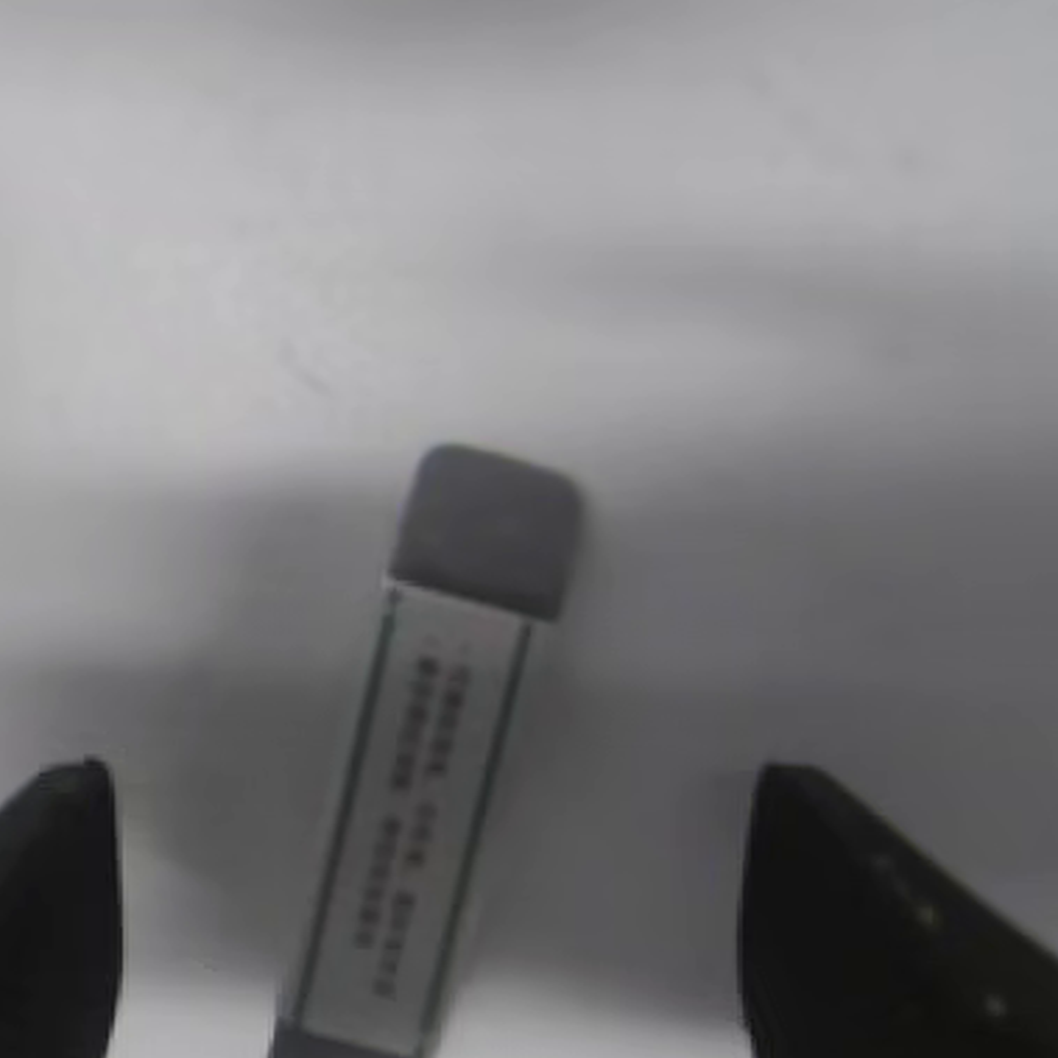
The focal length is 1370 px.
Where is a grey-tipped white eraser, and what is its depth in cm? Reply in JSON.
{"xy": [425, 813], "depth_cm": 12.2}
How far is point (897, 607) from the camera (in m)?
0.12
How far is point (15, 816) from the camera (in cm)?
10.5
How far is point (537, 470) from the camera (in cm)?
11.9
